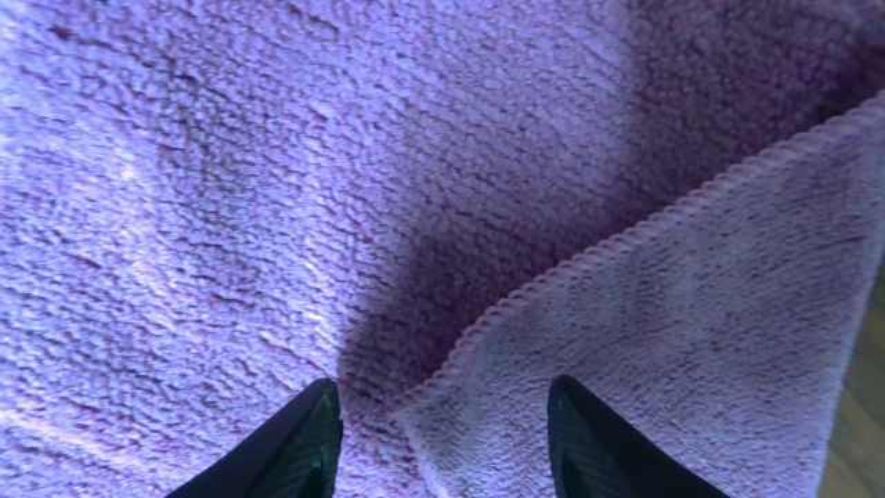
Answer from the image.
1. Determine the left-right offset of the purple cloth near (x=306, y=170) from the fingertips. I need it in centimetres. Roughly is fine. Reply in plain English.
I need to move sideways to line up with the purple cloth near (x=306, y=170), and the move is 3cm to the left.
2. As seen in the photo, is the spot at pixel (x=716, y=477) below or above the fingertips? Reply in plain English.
In the photo, the spot at pixel (x=716, y=477) is below the fingertips.
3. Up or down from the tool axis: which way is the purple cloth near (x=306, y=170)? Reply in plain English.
To aim directly at the purple cloth near (x=306, y=170), the end effector must shift, in its own frame, up.
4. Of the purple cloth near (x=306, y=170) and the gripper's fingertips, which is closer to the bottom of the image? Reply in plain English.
The gripper's fingertips are nearer the bottom of the image than the purple cloth near (x=306, y=170).
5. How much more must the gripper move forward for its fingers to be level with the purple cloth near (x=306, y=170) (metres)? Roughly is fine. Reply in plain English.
In the gripper's forward direction, the gap from the tips to the purple cloth near (x=306, y=170) measures 0.02m.
